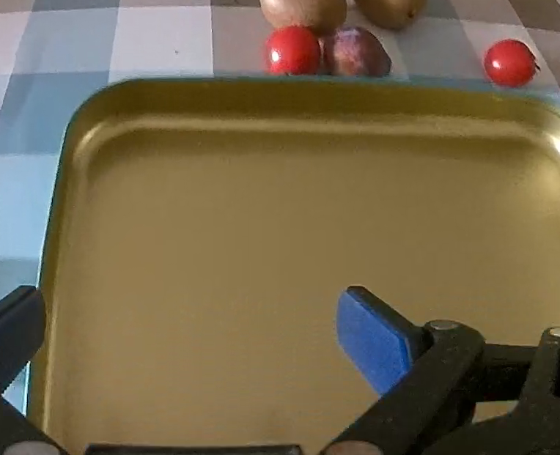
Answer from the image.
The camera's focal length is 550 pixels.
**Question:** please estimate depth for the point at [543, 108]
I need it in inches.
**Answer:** approx. 12.1 inches

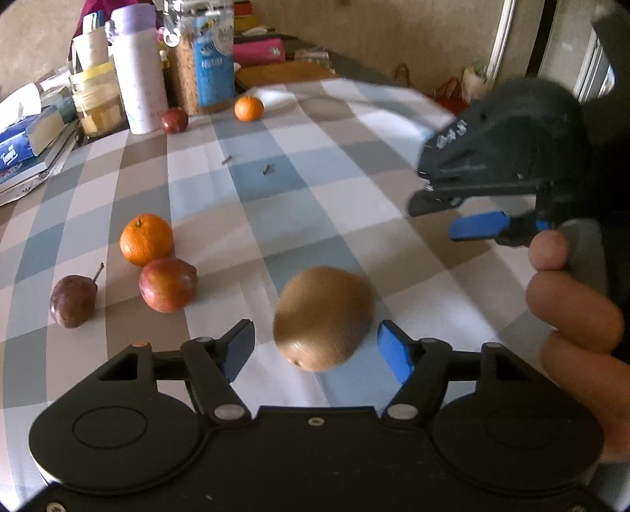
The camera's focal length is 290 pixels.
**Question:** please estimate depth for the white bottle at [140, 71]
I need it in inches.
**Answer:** approx. 10.5 inches

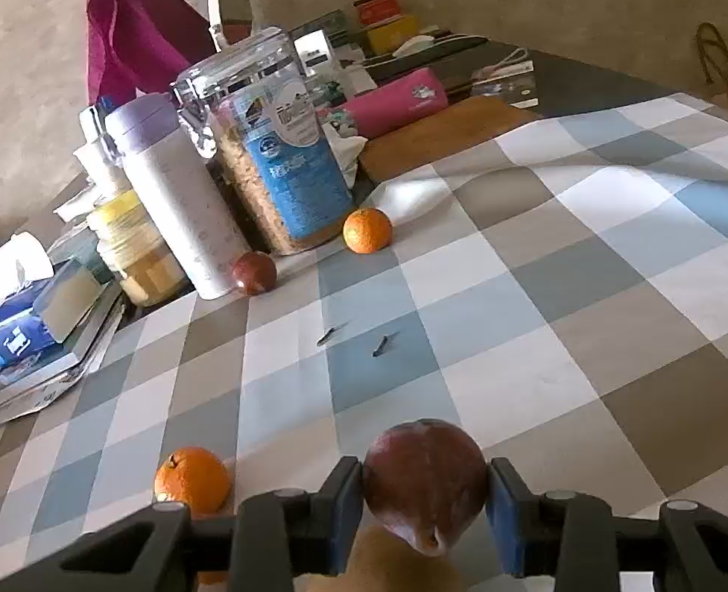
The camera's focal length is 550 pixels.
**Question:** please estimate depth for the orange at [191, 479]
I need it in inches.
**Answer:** approx. 10.3 inches

